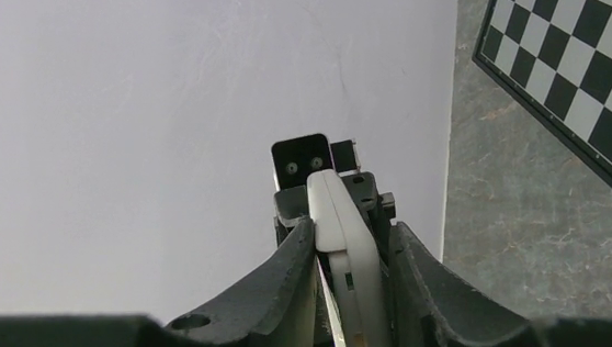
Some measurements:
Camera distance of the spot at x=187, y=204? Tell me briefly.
The z-distance from the camera to the spot at x=187, y=204 is 708 millimetres.
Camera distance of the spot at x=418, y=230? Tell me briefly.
The z-distance from the camera to the spot at x=418, y=230 is 774 millimetres.
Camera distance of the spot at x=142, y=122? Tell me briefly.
The z-distance from the camera to the spot at x=142, y=122 is 683 millimetres.
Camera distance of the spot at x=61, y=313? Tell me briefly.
The z-distance from the camera to the spot at x=61, y=313 is 695 millimetres.
